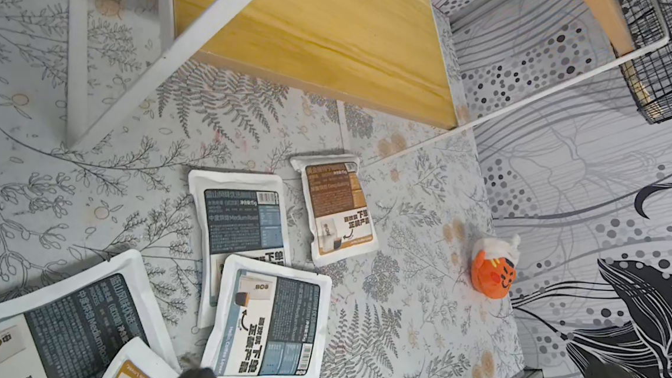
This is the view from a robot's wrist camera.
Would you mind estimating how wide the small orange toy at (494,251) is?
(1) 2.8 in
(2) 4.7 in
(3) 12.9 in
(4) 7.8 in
(1)
